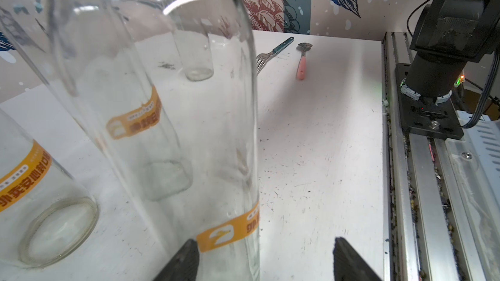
* **the bottle at (37, 210) offset from gripper (L/R):** Left 18.7 cm.
* **forward fingertip travel left to the bottle at (37, 210):** 5.9 cm.
